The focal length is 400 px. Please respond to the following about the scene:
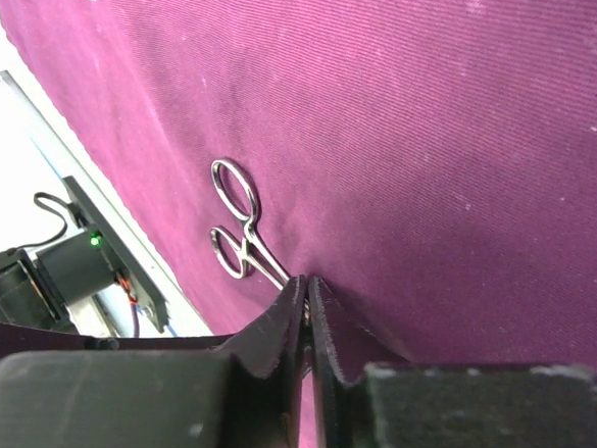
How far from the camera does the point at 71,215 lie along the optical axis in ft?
1.476

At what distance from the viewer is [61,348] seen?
0.386 ft

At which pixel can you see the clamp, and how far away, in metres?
(249, 250), 0.173 metres

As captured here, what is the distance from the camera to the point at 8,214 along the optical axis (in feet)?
2.157

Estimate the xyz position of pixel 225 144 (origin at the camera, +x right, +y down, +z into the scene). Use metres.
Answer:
(-0.028, -0.030, 0.153)

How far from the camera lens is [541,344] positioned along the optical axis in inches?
3.31

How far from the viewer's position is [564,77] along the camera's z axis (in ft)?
0.201

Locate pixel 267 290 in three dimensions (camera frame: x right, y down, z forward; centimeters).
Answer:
(-1.4, 3.0, 18.2)

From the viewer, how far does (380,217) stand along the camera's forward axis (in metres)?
0.106

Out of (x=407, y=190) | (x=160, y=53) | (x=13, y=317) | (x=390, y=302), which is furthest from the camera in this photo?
(x=13, y=317)

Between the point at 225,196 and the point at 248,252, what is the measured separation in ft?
0.085

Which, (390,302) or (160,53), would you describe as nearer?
(390,302)

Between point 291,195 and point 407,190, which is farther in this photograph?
point 291,195

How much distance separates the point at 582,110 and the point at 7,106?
26.59 inches

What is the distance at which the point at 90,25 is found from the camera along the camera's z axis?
0.660 feet

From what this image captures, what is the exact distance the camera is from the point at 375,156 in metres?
0.099

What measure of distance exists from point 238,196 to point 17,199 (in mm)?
648

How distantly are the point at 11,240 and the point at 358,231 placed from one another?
759 mm
